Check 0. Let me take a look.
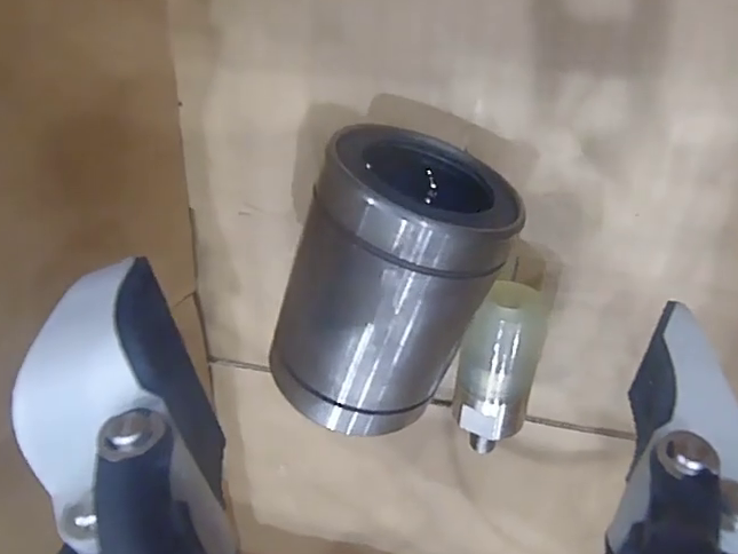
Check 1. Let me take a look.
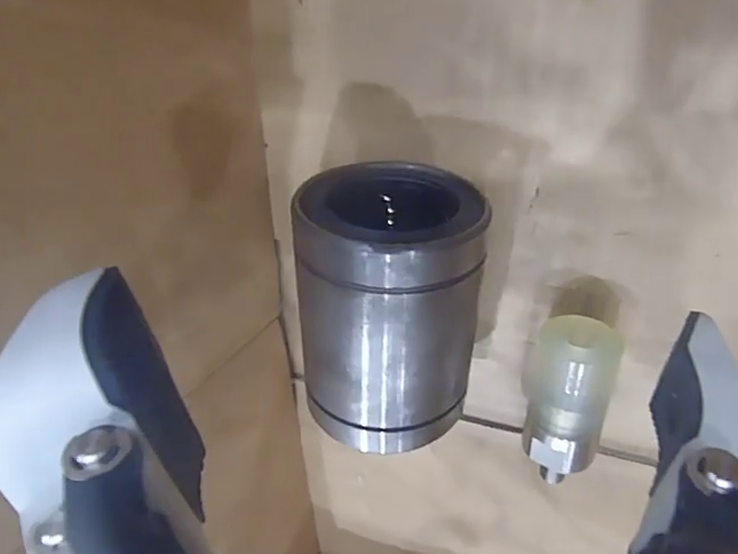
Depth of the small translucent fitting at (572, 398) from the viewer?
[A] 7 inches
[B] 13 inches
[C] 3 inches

[A]

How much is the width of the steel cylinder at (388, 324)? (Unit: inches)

2 inches

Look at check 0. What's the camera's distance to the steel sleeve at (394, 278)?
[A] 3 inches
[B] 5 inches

[B]

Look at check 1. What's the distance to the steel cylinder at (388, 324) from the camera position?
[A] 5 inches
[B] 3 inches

[A]

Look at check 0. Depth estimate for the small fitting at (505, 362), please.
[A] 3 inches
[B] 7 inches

[B]

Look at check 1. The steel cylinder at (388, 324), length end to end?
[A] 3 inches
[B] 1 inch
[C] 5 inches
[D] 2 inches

[A]

